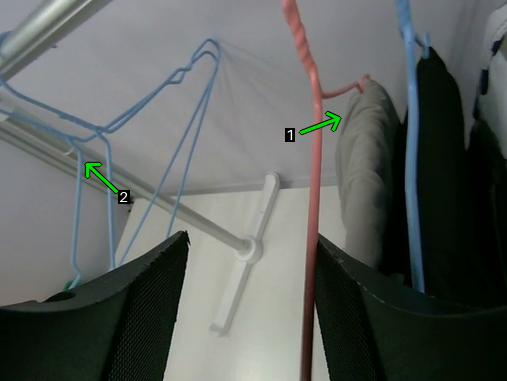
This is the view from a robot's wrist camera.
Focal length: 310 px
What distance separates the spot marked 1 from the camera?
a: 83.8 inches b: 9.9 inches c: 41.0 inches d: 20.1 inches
d

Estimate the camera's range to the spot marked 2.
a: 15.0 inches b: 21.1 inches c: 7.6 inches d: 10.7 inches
a

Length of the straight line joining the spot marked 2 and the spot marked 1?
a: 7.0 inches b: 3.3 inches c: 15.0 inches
c

